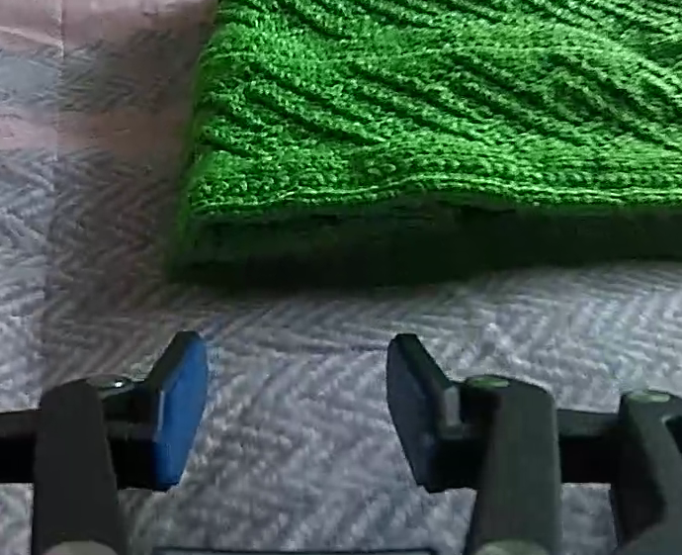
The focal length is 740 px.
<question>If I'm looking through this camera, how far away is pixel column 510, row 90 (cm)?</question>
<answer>About 27.1 cm.</answer>
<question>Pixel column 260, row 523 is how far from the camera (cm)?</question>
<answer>About 17.7 cm.</answer>
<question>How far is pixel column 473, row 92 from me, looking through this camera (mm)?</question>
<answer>About 267 mm.</answer>
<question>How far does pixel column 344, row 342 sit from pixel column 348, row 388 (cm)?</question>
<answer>About 1.9 cm.</answer>
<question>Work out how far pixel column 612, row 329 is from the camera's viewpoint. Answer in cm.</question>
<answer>About 22.9 cm.</answer>
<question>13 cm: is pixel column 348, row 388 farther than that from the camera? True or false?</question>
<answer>True.</answer>
